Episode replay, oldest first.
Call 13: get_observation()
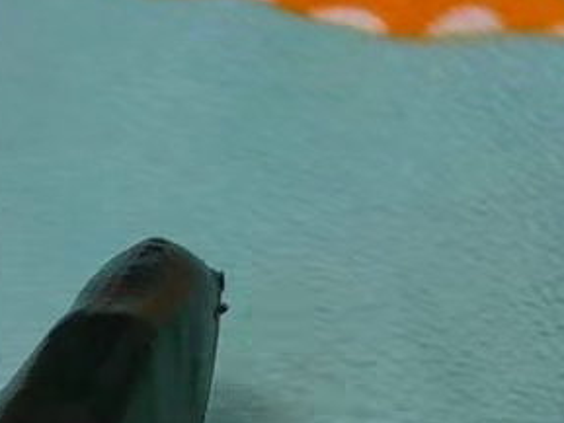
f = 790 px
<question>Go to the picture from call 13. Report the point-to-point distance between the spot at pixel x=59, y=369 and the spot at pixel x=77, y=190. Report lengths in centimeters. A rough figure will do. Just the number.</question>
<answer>9</answer>
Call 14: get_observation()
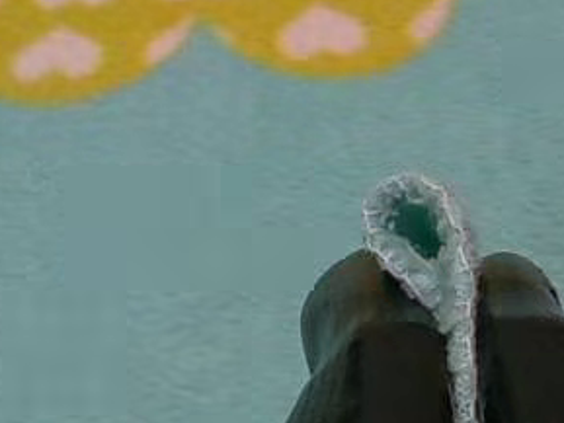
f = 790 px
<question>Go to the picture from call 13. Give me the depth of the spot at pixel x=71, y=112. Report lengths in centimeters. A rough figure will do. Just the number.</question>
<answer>17</answer>
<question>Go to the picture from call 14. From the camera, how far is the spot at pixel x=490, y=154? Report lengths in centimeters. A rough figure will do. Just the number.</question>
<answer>16</answer>
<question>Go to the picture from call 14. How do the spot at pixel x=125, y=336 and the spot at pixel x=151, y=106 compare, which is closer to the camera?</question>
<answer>spot at pixel x=125, y=336</answer>
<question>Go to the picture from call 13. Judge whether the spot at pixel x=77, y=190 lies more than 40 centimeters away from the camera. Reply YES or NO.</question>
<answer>NO</answer>
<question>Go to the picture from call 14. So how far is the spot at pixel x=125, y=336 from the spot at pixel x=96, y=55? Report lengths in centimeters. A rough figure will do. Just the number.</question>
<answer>9</answer>
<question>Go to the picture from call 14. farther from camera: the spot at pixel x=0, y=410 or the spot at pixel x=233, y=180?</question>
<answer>spot at pixel x=233, y=180</answer>
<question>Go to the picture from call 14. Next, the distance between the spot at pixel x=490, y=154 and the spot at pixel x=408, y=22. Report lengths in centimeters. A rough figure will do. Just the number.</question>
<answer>5</answer>
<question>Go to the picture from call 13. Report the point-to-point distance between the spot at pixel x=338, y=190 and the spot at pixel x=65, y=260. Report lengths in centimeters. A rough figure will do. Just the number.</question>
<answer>5</answer>
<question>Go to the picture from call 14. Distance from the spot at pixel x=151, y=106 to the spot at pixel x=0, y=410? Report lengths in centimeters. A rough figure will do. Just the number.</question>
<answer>8</answer>
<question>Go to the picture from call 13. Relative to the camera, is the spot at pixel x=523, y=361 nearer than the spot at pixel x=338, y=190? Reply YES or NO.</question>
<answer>YES</answer>
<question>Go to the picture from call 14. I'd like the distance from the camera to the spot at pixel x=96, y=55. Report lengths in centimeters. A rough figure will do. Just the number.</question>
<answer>20</answer>
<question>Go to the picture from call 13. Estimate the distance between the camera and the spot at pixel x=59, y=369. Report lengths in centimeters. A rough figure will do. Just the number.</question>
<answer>7</answer>
